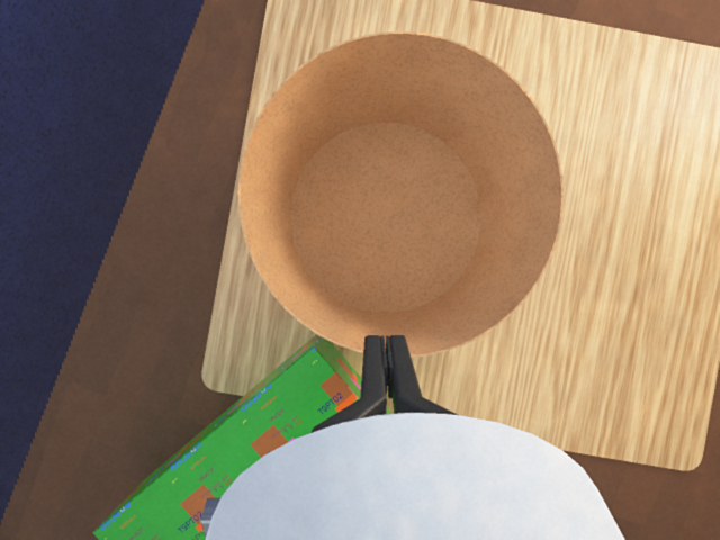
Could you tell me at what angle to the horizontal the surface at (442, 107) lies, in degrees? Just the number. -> 83
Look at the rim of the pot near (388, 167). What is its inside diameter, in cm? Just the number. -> 18.9
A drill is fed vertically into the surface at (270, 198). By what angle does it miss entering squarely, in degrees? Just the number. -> 83
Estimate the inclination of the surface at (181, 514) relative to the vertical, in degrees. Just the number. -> 90
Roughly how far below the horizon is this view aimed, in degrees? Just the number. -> 89
